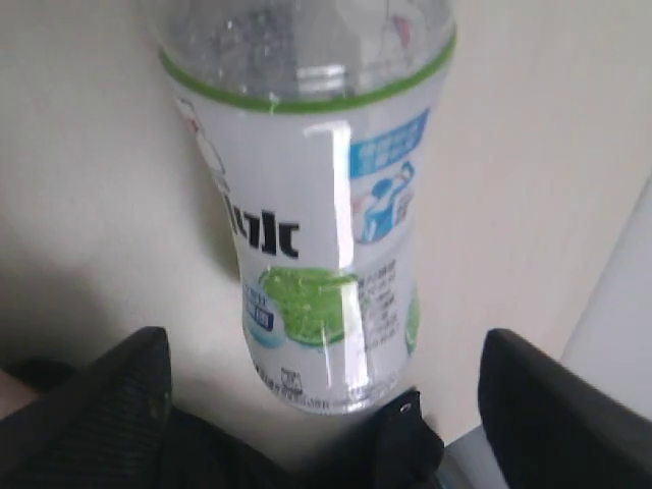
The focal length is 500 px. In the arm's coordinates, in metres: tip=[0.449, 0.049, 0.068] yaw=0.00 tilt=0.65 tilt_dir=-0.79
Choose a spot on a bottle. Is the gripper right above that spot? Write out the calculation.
Bottle: at (307, 97)
Where the gripper would land: (274, 268)
Gap right in the picture: about 0.007 m
Gap up in the picture: about 0.057 m
Picture right, in the arm's axes = (cos(yaw), sin(yaw)) = (cos(0.00), sin(0.00)) = (1.000, 0.000)
Picture up, in the arm's axes = (-sin(yaw), cos(yaw)) = (0.000, 1.000)
Move = gap right * picture right + gap up * picture up = 0.007 * (1.000, 0.000) + 0.057 * (0.000, 1.000) = (0.007, 0.057) m
Goal = tip + move = (0.449, 0.049) + (0.007, 0.057) = (0.456, 0.106) m
Length of the move = sqrt(0.007^2 + 0.057^2) = 0.057 m
Lined up (within 0.02 m)? 0.057 >= 0.02, so no
